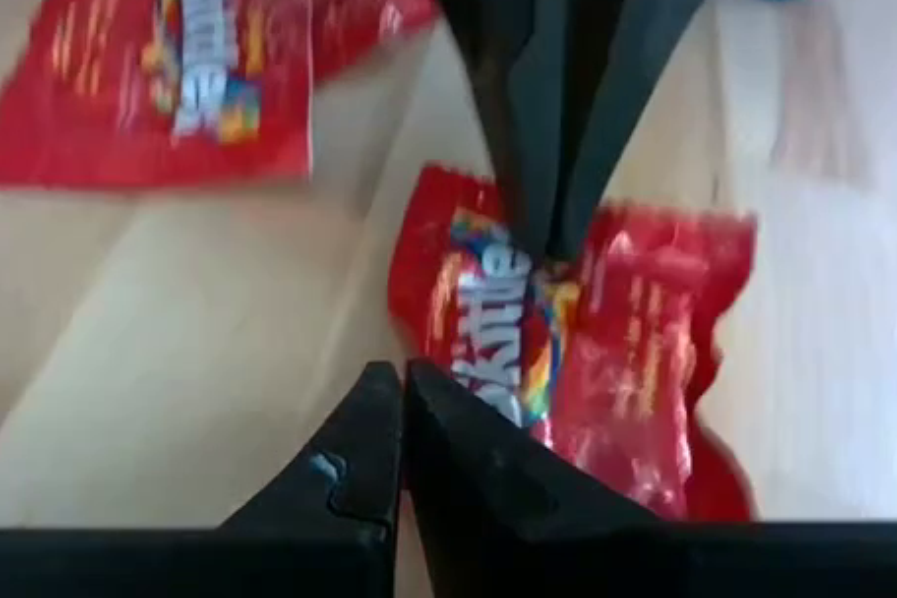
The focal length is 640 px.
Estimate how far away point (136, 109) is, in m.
0.142
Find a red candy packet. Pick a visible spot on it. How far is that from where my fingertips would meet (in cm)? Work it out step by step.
Where the fingertips would meet: pixel (416, 398), depth ~ 10.9 cm
Red candy packet: pixel (577, 345), depth ~ 11.2 cm
Forward = object depth - fingertip depth = 11.2 - 10.9 = 0.3 cm
Right of the fingertips ~ 2.8 cm
Down from the fingertips ~ -0.9 cm
Distance = sqrt(forward**2 + right**2 + down**2) = sqrt(0.3**2 + 2.8**2 + (-0.9)**2) = 3.0 cm
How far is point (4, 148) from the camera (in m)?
0.136
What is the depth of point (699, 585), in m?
0.035
